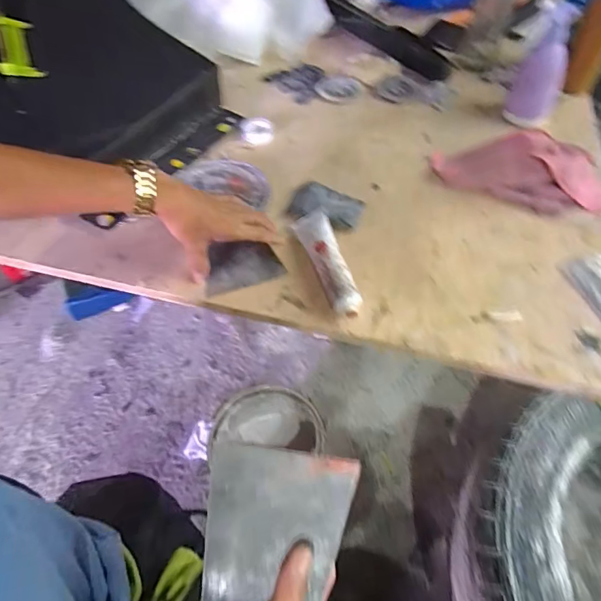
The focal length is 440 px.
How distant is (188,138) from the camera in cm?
73.8

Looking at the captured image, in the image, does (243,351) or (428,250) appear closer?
(428,250)

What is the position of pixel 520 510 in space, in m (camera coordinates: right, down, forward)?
(0.273, 0.257, 0.554)

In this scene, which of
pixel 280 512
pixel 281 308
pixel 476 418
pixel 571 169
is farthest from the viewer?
pixel 476 418

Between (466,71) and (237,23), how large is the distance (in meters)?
0.494

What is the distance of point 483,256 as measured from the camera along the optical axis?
59.4cm

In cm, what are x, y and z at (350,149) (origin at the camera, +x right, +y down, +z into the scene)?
(8.4, -25.2, 72.1)

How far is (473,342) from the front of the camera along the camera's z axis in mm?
514

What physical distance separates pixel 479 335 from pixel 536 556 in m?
0.262

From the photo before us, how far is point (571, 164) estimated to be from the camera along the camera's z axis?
2.039ft

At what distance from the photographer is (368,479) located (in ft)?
2.626

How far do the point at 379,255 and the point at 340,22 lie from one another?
68.5cm

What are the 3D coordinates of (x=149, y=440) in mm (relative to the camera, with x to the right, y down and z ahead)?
(-274, 254, 860)

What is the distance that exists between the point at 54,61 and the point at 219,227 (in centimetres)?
47.3

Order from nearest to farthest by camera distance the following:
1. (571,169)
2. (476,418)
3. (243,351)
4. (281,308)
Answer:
(281,308)
(571,169)
(476,418)
(243,351)

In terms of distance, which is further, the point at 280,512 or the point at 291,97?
the point at 291,97

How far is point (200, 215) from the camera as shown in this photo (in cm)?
50.6

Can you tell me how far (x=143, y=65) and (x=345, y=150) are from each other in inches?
14.79

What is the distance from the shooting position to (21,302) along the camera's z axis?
1095 mm

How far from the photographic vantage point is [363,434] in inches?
33.59

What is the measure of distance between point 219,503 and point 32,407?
753mm

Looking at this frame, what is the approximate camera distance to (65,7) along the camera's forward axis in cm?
77.6

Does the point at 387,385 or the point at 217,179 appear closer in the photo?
the point at 217,179
